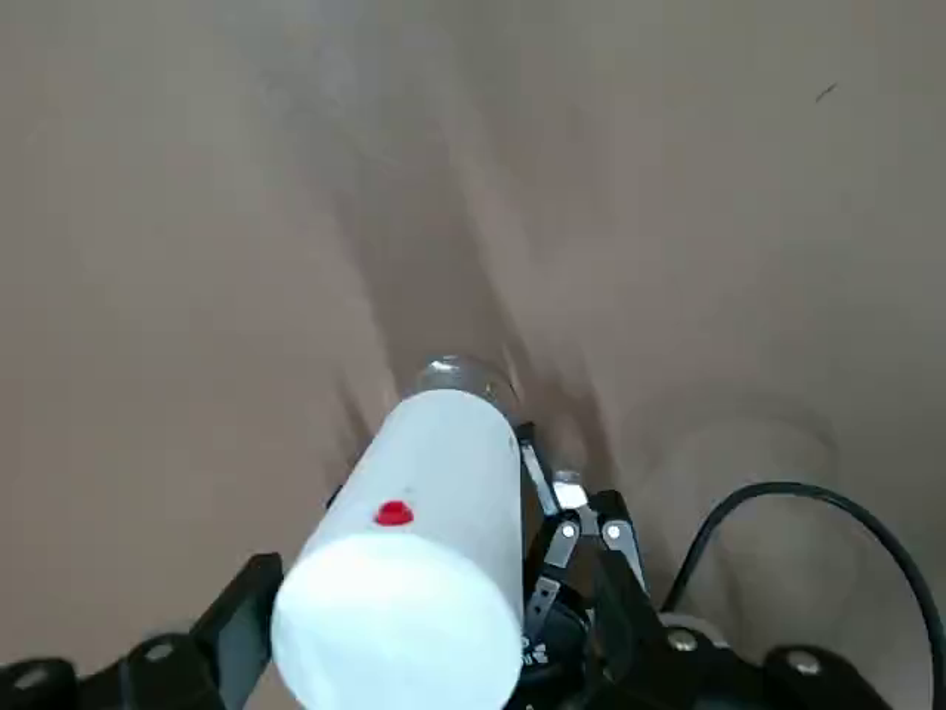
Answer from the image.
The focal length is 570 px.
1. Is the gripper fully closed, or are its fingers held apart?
Its fingers are held apart, with something between them.
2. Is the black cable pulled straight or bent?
The cable is bent into an arch.
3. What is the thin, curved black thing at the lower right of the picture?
A black cable
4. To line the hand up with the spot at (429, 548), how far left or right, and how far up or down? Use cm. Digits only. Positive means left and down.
0.1, -1.8
